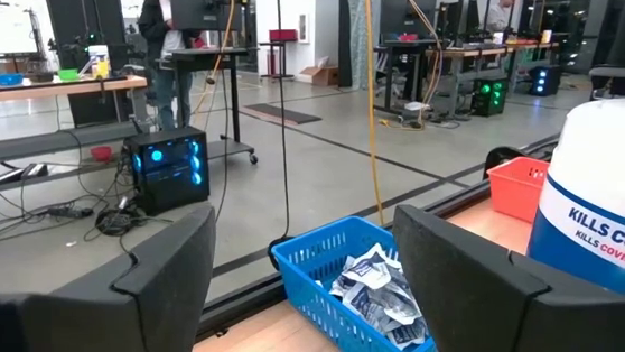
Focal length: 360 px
How much should the claw move across and up or down to aim at the blue tray at column 357, row 284?
(A) right 6.4 centimetres; down 15.4 centimetres
(B) left 6.4 centimetres; down 15.4 centimetres
(C) left 6.4 centimetres; up 15.4 centimetres
(D) right 6.4 centimetres; up 15.4 centimetres

A

How far back from the lens is the blue tray at column 357, row 284?
(A) 44.0 centimetres
(B) 30.7 centimetres

B

